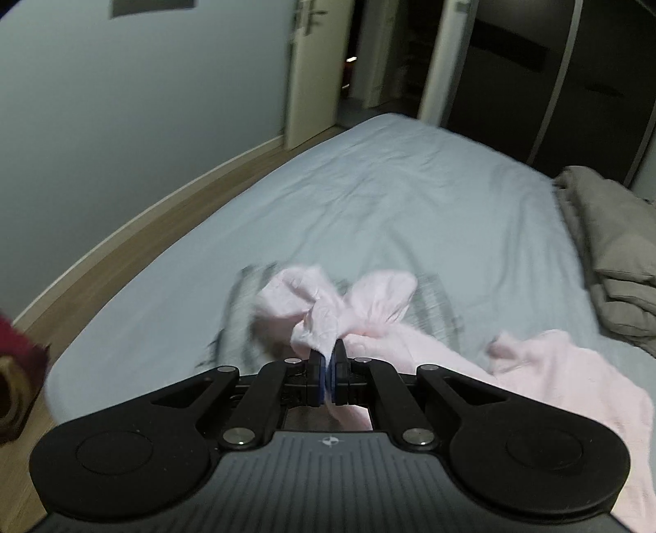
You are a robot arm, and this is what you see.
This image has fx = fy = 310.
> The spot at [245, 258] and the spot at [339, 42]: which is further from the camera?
The spot at [339, 42].
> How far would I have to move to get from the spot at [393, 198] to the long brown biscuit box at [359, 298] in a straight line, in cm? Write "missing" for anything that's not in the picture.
missing
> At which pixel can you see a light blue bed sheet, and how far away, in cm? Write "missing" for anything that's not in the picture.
[390, 197], 73.4 cm
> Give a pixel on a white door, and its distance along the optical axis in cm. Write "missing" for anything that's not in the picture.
[312, 70], 173.3 cm
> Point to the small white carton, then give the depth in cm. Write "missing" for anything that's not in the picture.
missing
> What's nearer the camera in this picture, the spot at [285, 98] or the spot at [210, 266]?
The spot at [210, 266].
